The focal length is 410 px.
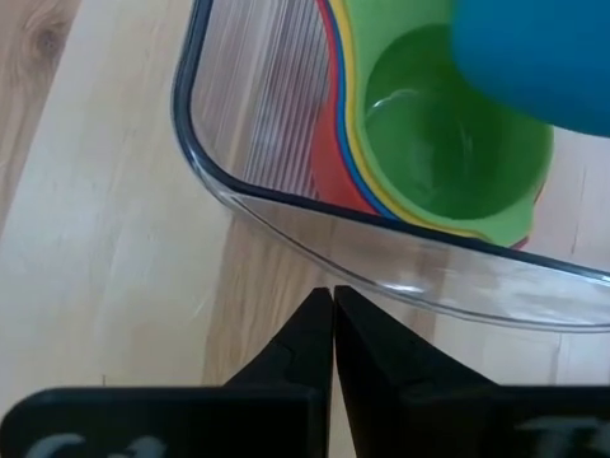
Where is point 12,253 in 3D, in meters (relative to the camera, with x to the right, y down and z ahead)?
(-0.118, 0.010, 0.161)

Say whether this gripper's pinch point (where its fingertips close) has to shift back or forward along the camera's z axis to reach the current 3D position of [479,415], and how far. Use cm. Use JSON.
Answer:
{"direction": "back", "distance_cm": 7.1}

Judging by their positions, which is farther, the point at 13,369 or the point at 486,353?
the point at 486,353

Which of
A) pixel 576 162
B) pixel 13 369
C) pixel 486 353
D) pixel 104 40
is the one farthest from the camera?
pixel 576 162

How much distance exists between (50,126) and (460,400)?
0.618ft

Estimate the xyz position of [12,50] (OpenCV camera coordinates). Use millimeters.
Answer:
(-125, -76, 170)

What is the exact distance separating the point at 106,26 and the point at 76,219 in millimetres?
88

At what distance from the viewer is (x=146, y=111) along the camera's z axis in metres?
0.180

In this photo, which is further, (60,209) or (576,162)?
(576,162)

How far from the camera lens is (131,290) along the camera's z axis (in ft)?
0.557

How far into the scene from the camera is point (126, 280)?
0.170 metres

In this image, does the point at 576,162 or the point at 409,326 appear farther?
the point at 576,162

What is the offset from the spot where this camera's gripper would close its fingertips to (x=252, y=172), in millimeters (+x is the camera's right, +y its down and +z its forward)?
(-31, -46, 78)

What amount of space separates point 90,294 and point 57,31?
11.5 cm

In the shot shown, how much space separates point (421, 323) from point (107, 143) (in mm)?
164

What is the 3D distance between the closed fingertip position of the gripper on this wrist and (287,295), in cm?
7.7

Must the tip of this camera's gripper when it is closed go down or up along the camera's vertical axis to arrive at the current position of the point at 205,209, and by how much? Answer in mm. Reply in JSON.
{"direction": "up", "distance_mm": 29}

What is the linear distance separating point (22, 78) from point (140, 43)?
0.168ft

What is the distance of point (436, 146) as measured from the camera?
186mm

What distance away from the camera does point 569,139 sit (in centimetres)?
23.1

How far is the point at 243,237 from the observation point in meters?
0.183

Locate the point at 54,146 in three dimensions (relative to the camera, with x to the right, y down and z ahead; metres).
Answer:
(-0.106, -0.035, 0.170)

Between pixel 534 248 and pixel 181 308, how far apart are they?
17.9cm

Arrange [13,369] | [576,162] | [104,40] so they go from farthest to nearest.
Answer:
[576,162] > [104,40] > [13,369]

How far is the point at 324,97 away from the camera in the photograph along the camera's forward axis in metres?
0.201

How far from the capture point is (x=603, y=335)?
220 millimetres

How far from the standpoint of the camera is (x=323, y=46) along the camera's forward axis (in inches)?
8.03
